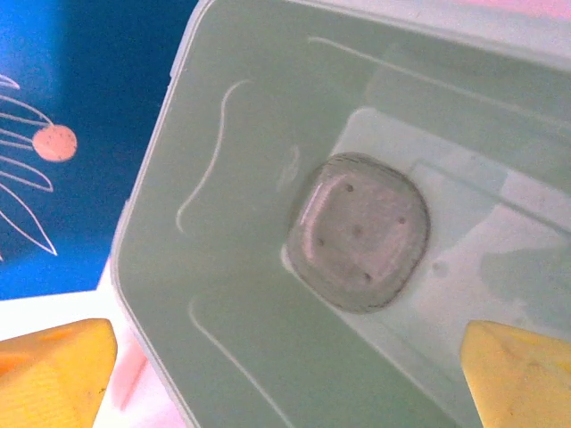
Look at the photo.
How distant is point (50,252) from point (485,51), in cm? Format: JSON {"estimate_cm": 41.7}
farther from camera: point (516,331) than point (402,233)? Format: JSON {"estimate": false}
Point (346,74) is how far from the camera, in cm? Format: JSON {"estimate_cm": 27.1}
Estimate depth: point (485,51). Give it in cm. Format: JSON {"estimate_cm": 12.7}
